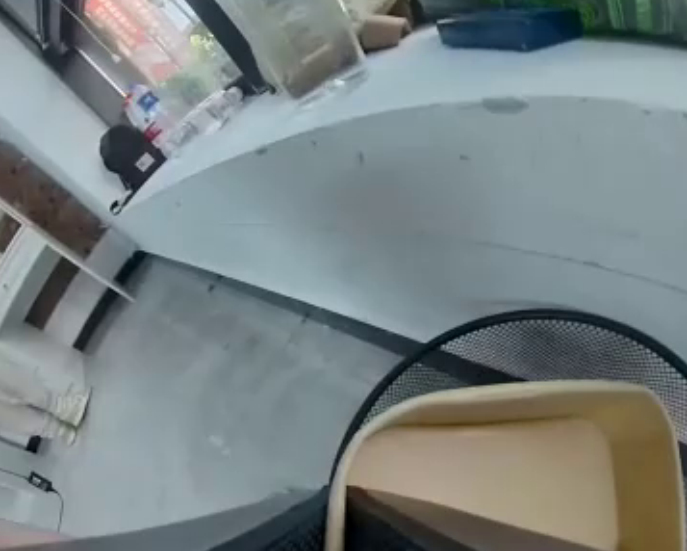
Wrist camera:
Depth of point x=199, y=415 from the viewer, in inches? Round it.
25in
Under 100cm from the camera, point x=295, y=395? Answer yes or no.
Yes
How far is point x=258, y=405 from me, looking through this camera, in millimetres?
567mm
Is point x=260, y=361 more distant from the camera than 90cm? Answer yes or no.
No
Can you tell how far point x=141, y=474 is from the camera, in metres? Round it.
0.60m
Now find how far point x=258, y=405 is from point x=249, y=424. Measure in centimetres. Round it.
5cm
